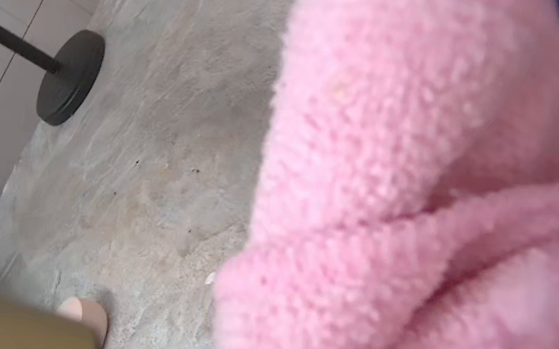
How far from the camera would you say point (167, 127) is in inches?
16.15

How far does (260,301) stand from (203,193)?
281 millimetres

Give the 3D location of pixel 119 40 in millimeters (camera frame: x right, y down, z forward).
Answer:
(-183, -142, 553)

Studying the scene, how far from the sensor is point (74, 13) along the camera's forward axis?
27.07 inches

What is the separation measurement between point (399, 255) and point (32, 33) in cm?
71.7

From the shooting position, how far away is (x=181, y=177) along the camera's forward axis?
1.209 feet

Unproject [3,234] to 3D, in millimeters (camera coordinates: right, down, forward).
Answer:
(-314, 64, 555)

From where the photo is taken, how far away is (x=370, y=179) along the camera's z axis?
0.212 feet

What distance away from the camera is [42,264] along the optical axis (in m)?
0.467

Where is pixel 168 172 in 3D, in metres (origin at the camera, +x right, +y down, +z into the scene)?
(-0.088, -0.001, 0.383)

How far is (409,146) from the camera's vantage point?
65 mm

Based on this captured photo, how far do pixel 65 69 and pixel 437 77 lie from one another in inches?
23.46

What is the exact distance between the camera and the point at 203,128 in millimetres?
375

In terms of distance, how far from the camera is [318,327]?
0.198 ft

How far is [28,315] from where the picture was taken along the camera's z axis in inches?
4.47

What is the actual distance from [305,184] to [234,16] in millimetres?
364
